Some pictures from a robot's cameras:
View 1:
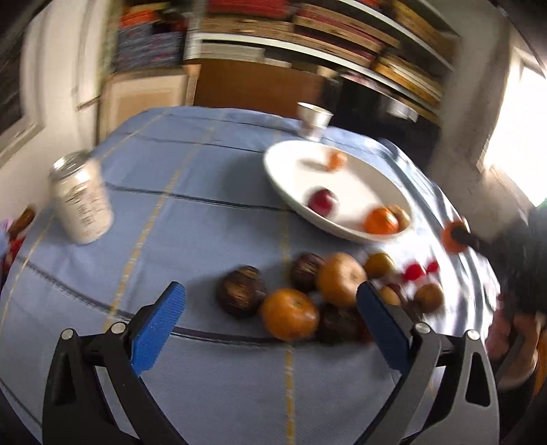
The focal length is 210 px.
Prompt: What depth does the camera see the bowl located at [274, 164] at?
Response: 30.1 centimetres

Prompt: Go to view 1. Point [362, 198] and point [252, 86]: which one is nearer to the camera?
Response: Point [362, 198]

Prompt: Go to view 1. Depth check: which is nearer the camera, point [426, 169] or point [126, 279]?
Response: Point [126, 279]

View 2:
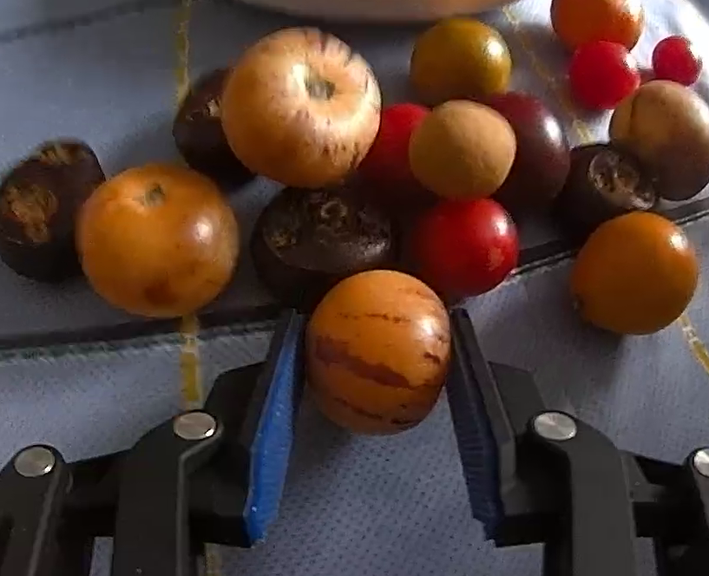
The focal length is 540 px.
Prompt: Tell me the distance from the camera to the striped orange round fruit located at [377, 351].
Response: 10.4 centimetres

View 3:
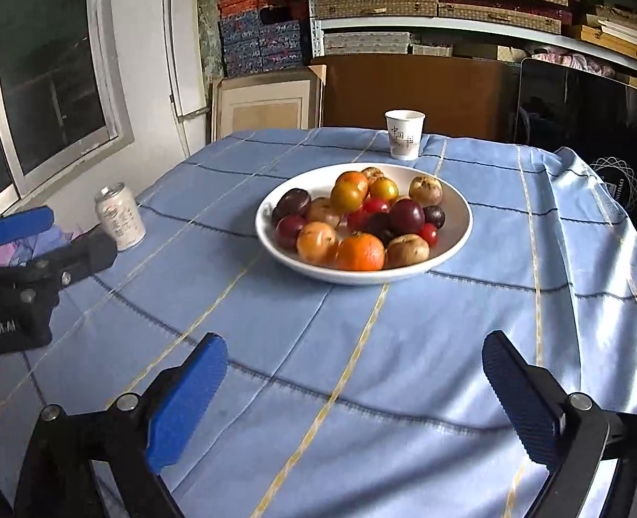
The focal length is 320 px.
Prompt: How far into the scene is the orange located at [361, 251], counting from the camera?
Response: 29.5 centimetres

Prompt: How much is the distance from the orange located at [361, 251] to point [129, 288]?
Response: 29.4 centimetres

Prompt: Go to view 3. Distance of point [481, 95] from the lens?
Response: 106.4 centimetres

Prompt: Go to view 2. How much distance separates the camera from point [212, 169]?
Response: 16.5 centimetres

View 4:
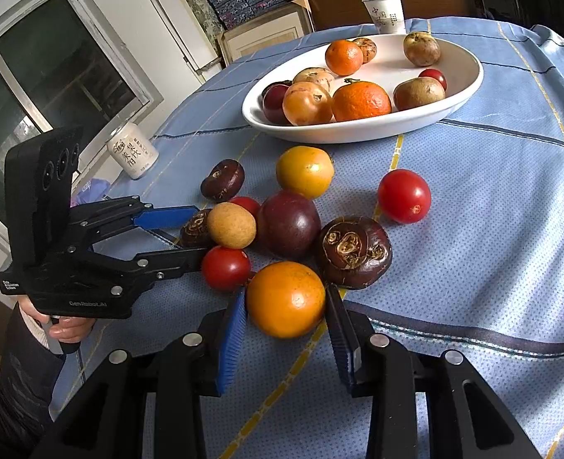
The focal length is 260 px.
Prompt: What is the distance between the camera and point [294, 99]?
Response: 18.8 centimetres

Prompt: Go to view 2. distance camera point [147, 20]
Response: 21.1 centimetres

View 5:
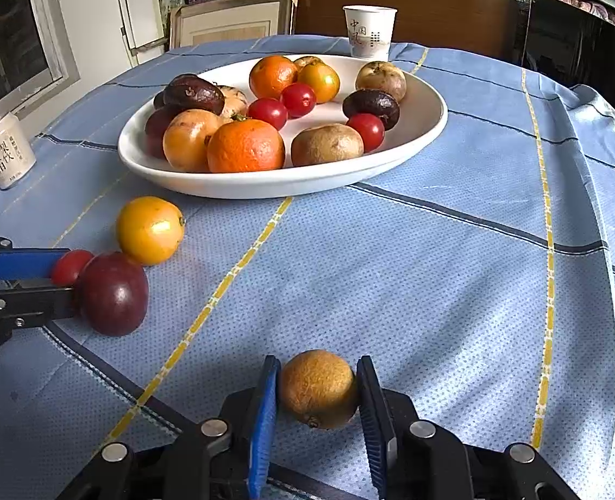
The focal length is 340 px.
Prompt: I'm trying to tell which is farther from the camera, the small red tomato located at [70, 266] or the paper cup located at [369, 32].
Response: The paper cup

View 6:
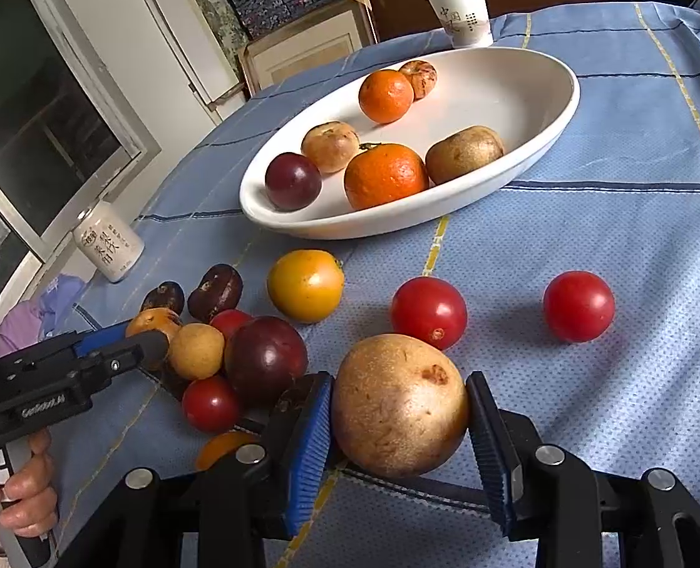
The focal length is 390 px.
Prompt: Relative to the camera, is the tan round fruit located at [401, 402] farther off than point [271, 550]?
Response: Nope

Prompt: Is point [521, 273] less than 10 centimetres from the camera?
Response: Nope

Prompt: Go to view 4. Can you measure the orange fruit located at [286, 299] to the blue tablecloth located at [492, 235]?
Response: 11.7 centimetres

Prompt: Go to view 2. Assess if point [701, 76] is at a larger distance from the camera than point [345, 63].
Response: Yep

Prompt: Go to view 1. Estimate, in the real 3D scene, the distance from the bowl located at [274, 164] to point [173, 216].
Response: 15.9 centimetres

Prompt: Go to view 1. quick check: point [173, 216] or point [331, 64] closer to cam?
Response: Point [173, 216]

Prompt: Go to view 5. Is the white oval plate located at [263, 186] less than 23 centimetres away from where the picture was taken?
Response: Yep

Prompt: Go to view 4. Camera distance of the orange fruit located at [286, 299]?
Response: 10.4 centimetres

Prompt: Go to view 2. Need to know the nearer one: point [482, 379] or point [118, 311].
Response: Point [482, 379]

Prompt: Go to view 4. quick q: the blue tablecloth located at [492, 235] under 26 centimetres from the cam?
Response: Yep

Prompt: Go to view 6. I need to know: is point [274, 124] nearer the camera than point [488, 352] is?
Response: Nope

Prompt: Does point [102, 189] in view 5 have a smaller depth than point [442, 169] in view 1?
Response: Yep

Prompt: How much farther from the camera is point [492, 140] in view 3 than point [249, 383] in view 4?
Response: 102.6 centimetres

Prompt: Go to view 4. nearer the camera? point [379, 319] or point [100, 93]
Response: Point [379, 319]

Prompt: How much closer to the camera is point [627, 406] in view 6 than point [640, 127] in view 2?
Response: 6.1 centimetres

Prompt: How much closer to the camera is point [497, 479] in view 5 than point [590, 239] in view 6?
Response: 9.8 centimetres

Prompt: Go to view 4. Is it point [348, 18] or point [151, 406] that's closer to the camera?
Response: Point [151, 406]

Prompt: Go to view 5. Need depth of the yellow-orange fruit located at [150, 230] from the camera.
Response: 15.6 centimetres

